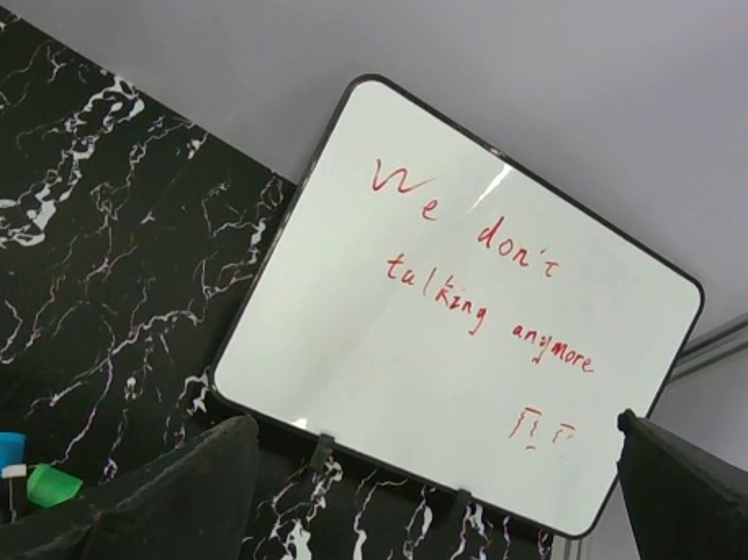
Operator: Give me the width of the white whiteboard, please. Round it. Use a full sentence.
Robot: The real-world width of the white whiteboard is close to 29 centimetres.
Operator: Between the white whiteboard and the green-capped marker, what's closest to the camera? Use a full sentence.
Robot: For the white whiteboard versus the green-capped marker, closer to the camera is the green-capped marker.
